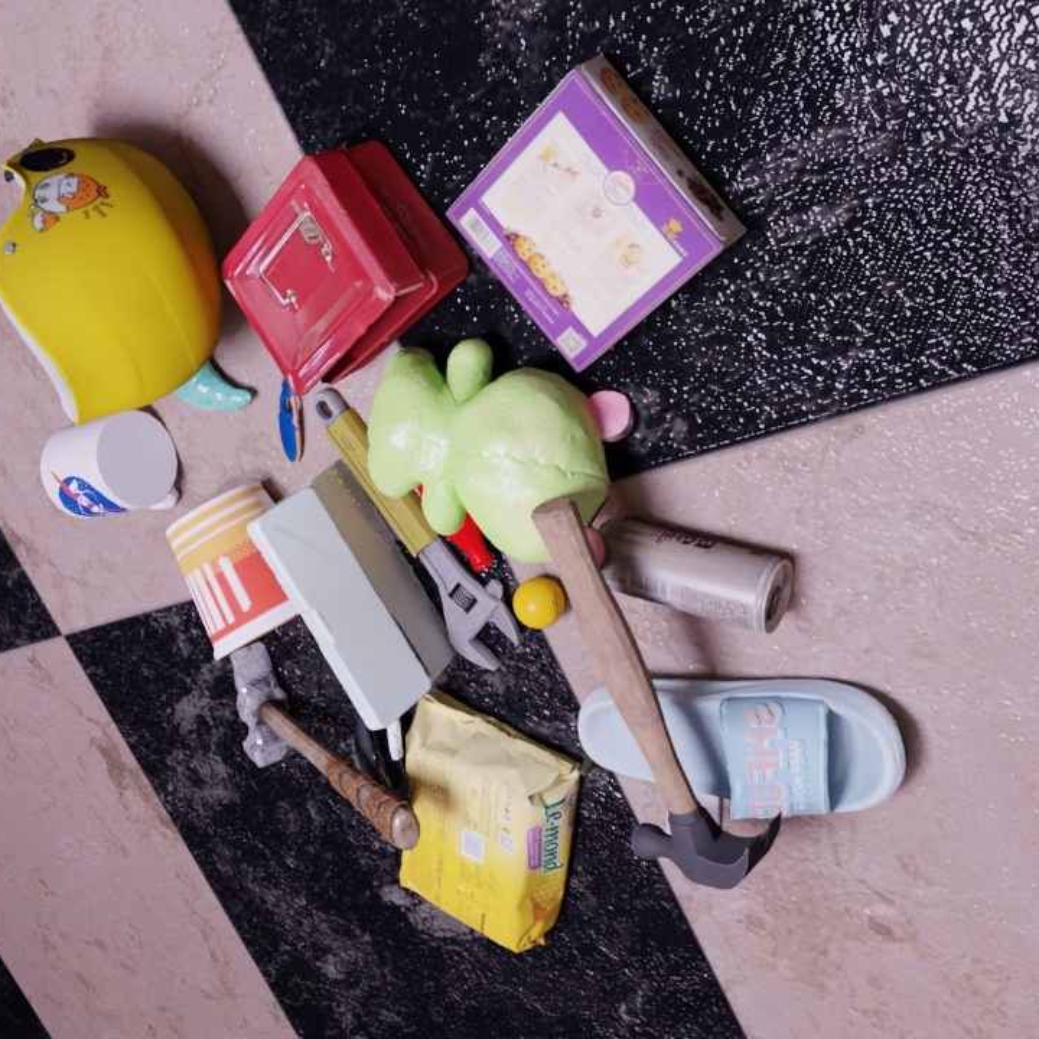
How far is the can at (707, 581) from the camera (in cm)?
93.3
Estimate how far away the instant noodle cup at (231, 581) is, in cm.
117.6
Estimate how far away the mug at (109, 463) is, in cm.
124.9
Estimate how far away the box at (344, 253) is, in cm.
97.5
